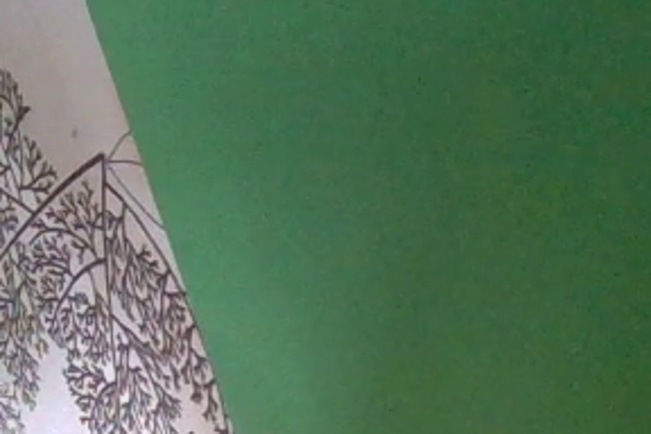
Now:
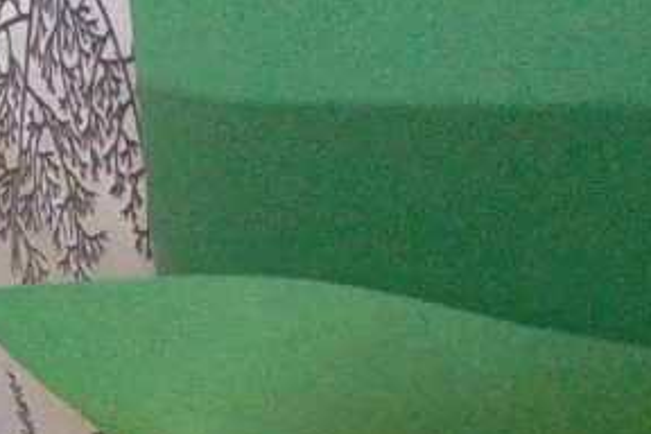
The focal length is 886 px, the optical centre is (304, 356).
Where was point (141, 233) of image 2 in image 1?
[221, 432]
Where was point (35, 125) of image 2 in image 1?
[123, 346]
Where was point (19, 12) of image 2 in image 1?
[96, 257]
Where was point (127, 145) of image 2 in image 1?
[198, 360]
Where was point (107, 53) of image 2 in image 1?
[169, 287]
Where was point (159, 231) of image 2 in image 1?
[235, 430]
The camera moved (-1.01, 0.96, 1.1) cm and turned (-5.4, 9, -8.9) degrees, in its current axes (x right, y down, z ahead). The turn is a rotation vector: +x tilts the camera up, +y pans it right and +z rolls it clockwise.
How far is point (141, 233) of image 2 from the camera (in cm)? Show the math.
Same point in image 1: (221, 432)
Lens distortion: small
With the camera's turn undone = (221, 432) rotated by (5.4, -9, 8.9) degrees = (74, 324)
Shift in y = 324 - 233 = 91 px
Pixels from centre = 324 - 356 = -32 px
Depth = (focal length · move down - pixels from centre · move ahead) / shift = (886 · 0.96 - (-32) · 1.1) / 91 = (850.56 - (-35.2)) / 91 = 885.76 / 91 = 9.7 cm
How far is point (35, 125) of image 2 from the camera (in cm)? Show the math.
Same point in image 1: (123, 346)
Lens distortion: small
With the camera's turn undone = (123, 346) rotated by (5.4, -9, 8.9) degrees = (-19, 219)
Shift in y = 219 - 125 = 94 px
Pixels from centre = 219 - 356 = -137 px
Depth = (focal length · move down - pixels from centre · move ahead) / shift = (886 · 0.96 - (-137) · 1.1) / 94 = (850.56 - (-150.7)) / 94 = 1001.26 / 94 = 10.7 cm
